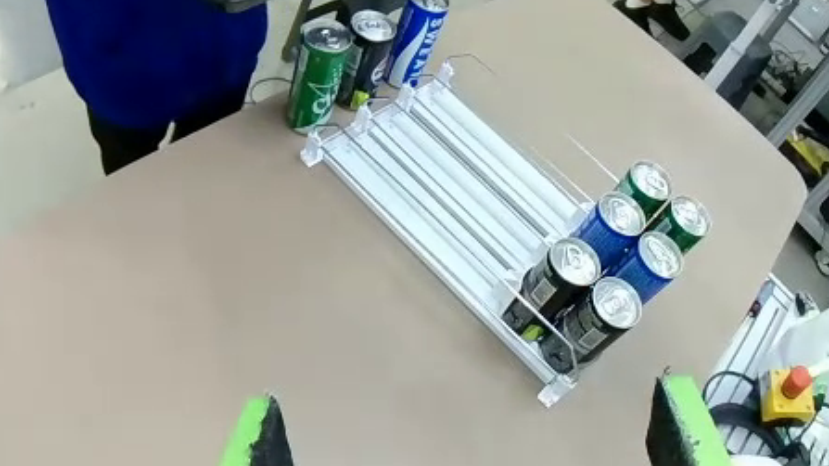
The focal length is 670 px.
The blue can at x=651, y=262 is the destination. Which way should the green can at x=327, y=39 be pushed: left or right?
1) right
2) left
1) right
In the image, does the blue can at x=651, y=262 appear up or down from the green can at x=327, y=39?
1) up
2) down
2) down
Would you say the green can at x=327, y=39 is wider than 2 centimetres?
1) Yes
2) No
1) Yes
